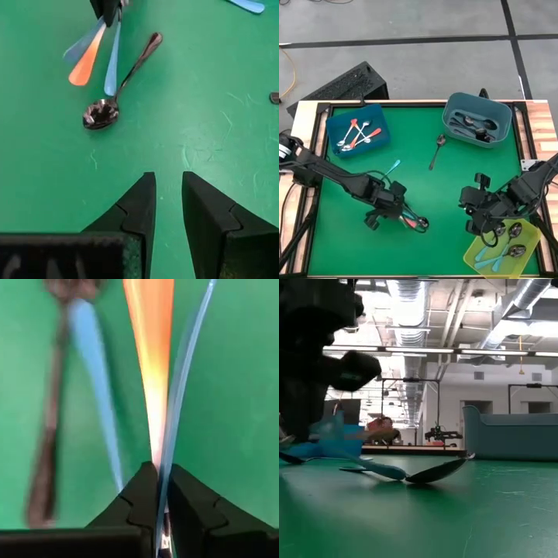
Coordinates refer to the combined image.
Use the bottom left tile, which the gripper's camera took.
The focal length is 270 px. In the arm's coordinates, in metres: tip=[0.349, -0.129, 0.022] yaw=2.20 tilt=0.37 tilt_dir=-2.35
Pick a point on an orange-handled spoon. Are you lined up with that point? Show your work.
Orange-handled spoon: pixel (151, 369)
Going straight down, the gripper lands at: (160, 467)
Gap right in the picture ~ -0.004 m
Gap up in the picture ~ 0.047 m
Picture right, in the arm's axes = (cos(yaw), sin(yaw)) = (cos(2.20), sin(2.20)) = (-0.589, 0.808)
Picture up, in the arm's axes = (-sin(yaw), cos(yaw)) = (-0.808, -0.589)
Move = gap right * picture right + gap up * picture up = -0.004 * (-0.589, 0.808) + 0.047 * (-0.808, -0.589) = (-0.036, -0.031) m
Goal = tip + move = (0.349, -0.129) + (-0.036, -0.031) = (0.313, -0.160) m
Distance to move = sqrt((-0.036)**2 + (-0.031)**2) = 0.048 m
Lined up (within 0.02 m)? 0.048 >= 0.02, so no
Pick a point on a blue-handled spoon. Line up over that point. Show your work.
Blue-handled spoon: pixel (185, 367)
Going straight down, the gripper lands at: (160, 467)
Gap right in the picture ~ 0.014 m
Gap up in the picture ~ 0.049 m
Picture right, in the arm's axes = (cos(yaw), sin(yaw)) = (cos(2.20), sin(2.20)) = (-0.589, 0.808)
Picture up, in the arm's axes = (-sin(yaw), cos(yaw)) = (-0.808, -0.589)
Move = gap right * picture right + gap up * picture up = 0.014 * (-0.589, 0.808) + 0.049 * (-0.808, -0.589) = (-0.048, -0.018) m
Goal = tip + move = (0.349, -0.129) + (-0.048, -0.018) = (0.301, -0.147) m
Distance to move = sqrt((-0.048)**2 + (-0.018)**2) = 0.051 m
Lined up to begin with (within 0.02 m)? 0.051 >= 0.02, so no
